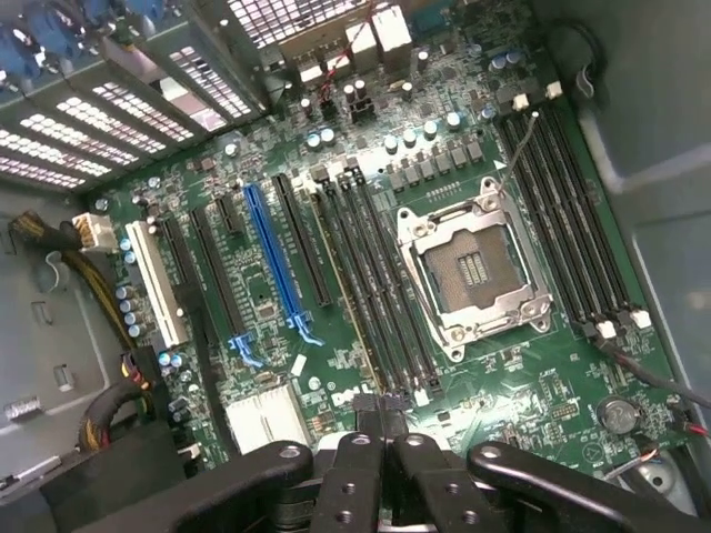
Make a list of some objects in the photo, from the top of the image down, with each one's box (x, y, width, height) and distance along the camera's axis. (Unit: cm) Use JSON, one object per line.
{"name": "green motherboard", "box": [93, 0, 589, 474], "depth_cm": 28.1}
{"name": "black cable bundle", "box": [545, 18, 63, 66], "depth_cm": 24.0}
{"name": "silver CPU socket", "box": [397, 178, 155, 184], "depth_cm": 27.6}
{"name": "black cable bundle", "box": [8, 211, 129, 140], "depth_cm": 23.7}
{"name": "black cable bundle", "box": [189, 305, 52, 154], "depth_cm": 28.9}
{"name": "black cable bundle", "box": [595, 339, 116, 70], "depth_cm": 24.3}
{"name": "black cable bundle", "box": [78, 380, 74, 72], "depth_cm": 23.0}

